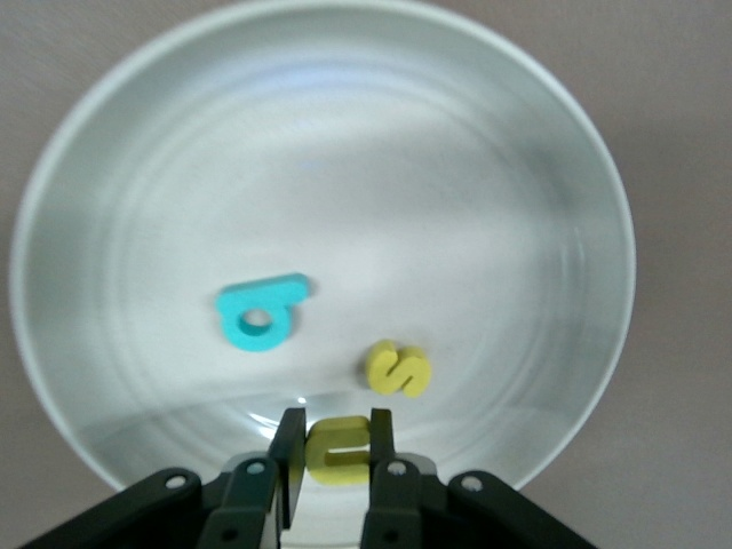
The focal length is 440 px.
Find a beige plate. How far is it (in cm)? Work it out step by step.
Location: (137, 149)
Edges: (14, 244), (634, 244)
Apparent span = 634 - 14 = 620 px
Actual span ~ 18.7 cm
Distance from the camera = focal length * actual span / apparent span = 440 * 18.7 / 620 = 13.3 cm
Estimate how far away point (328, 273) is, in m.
0.160
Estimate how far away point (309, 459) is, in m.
0.146
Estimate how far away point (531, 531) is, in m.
0.094
